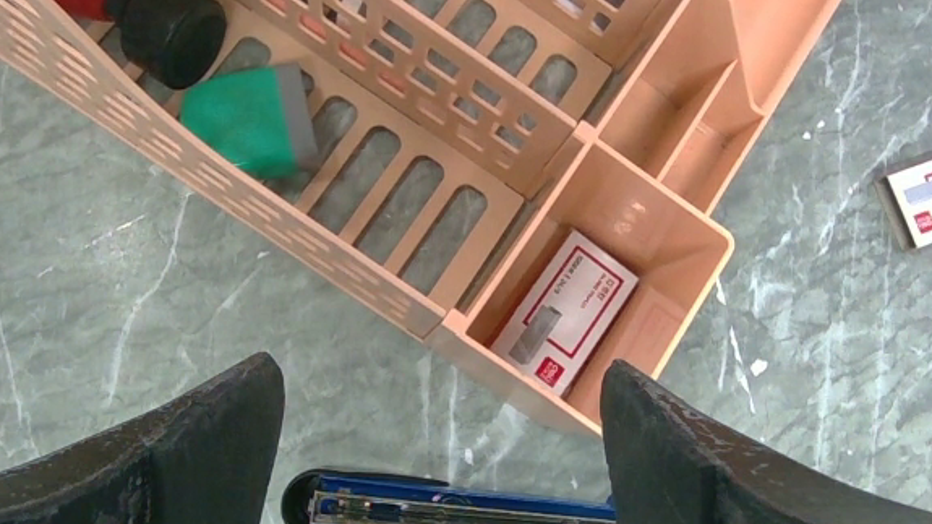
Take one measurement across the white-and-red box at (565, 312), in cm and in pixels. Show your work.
Physical span ≈ 3.8 cm
Opposite edges: (531, 289), (602, 337)
Apparent span = √((602 − 531)² + (337 − 289)²) = 86 px
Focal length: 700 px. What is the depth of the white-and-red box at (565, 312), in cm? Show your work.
Distance from the camera = focal length × physical span ÷ apparent span = 700 × 3.8 ÷ 86 = 30.9 cm
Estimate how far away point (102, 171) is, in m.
0.301
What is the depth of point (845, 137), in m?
0.358
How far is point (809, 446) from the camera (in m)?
0.330
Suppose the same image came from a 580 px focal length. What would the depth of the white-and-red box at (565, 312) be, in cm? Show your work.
Distance from the camera = focal length × physical span ÷ apparent span = 580 × 3.8 ÷ 86 = 25.6 cm
